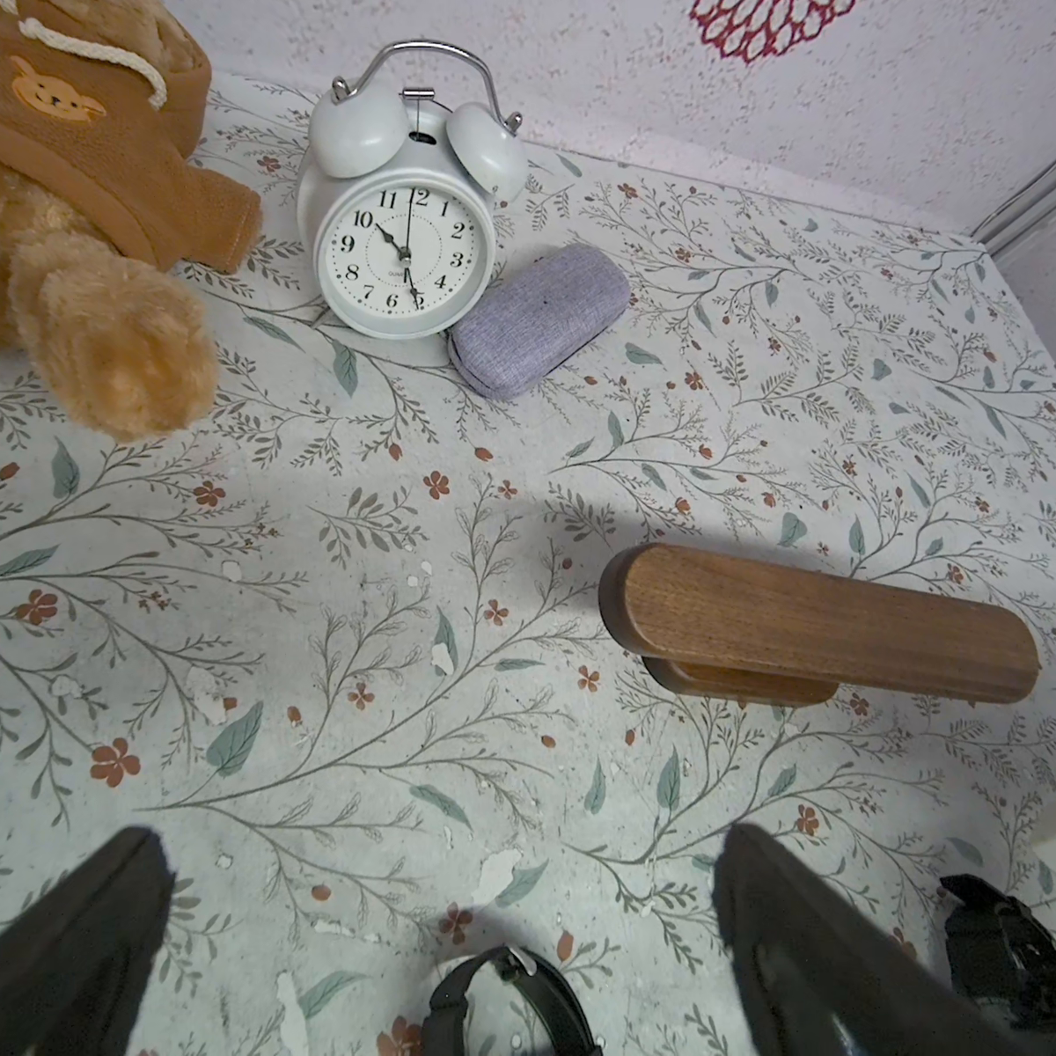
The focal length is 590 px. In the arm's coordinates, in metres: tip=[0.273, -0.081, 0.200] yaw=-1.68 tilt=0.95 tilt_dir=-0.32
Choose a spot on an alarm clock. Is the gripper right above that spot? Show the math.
Alarm clock: pixel (410, 166)
Where the gripper would land: (334, 841)
Offset right in the picture ≈ 0.002 m
Offset up in the picture ≈ 0.268 m
Picture right, in the arm's axes = (cos(yaw), sin(yaw)) = (cos(-1.68), sin(-1.68)) = (-0.109, -0.994)
Picture up, in the arm's axes = (-sin(yaw), cos(yaw)) = (0.994, -0.109)
Move = offset right · picture right + offset up · picture up = 0.002 · (-0.109, -0.994) + 0.268 · (0.994, -0.109) = (0.266, -0.031) m
Goal = tip + move = (0.273, -0.081) + (0.266, -0.031) = (0.539, -0.112) m
Length of the move = √(0.266² + (-0.031)²) = 0.268 m
Lined up (within 0.02 m)? 0.268 ≥ 0.02, so no
